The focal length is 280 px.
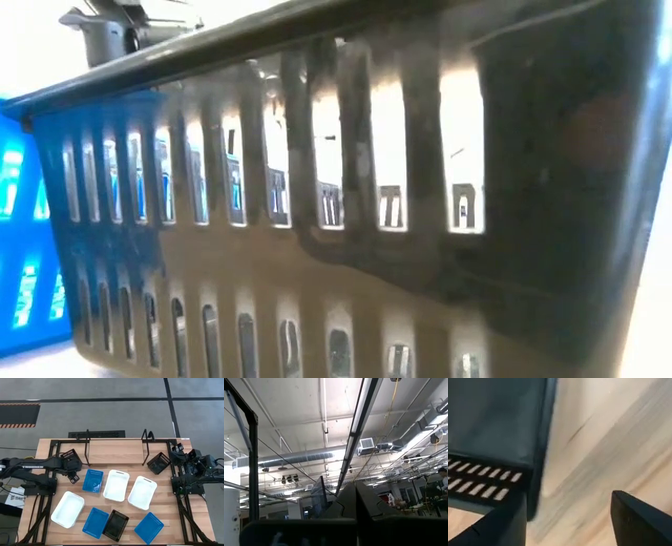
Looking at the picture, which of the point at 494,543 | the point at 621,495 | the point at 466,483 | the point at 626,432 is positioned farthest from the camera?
the point at 626,432

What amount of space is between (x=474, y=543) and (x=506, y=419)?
123mm

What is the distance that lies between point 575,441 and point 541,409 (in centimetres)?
2.9

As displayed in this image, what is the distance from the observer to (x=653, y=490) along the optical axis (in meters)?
0.172

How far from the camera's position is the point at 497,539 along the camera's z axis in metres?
0.067

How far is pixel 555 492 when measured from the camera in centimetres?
18.1

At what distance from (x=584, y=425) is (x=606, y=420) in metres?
0.014

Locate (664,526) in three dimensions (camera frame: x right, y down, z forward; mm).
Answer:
(28, 17, 77)

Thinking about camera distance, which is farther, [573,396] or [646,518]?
[573,396]

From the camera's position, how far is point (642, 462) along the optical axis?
0.558 ft

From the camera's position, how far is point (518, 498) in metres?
0.098

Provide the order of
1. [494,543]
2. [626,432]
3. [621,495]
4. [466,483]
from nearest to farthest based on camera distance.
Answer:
[494,543]
[621,495]
[466,483]
[626,432]

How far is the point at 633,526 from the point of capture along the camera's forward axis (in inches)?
3.42

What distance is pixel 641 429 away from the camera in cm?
16.7

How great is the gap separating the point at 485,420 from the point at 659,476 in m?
0.115

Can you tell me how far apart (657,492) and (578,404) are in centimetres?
7.2

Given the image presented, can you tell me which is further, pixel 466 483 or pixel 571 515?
pixel 571 515

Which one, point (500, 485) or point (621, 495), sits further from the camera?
point (500, 485)

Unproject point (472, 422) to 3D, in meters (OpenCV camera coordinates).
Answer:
(-0.059, -0.026, 0.180)

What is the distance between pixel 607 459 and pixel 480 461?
83 millimetres

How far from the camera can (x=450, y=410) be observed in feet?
0.594

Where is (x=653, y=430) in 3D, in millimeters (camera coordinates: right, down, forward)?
(55, -19, 166)

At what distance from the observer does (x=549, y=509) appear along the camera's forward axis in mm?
183
